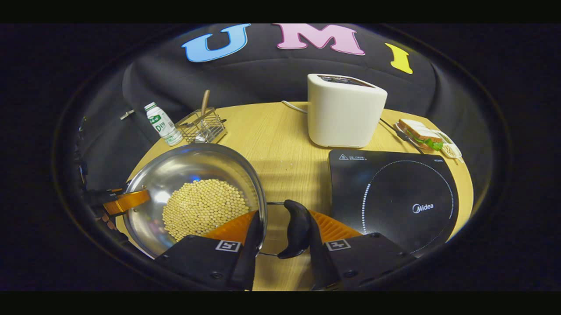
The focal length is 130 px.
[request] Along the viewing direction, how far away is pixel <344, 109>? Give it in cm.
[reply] 17.4
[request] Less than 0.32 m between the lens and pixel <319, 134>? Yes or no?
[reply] yes
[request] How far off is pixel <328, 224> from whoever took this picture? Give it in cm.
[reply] 10.2
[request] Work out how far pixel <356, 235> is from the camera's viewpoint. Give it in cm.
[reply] 7.5
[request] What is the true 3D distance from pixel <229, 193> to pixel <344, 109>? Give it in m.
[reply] 0.241
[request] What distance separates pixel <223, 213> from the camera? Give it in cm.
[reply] 17.4
